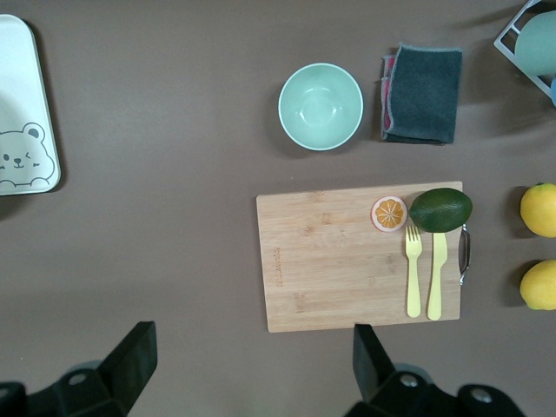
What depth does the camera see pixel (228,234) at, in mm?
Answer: 562 mm.
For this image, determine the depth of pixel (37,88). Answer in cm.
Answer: 52.2 cm.
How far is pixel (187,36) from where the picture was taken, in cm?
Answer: 51.1 cm.
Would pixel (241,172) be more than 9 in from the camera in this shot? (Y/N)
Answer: Y.
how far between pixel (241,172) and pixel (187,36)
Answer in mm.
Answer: 222 mm.
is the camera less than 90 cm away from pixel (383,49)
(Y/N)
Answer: Y.
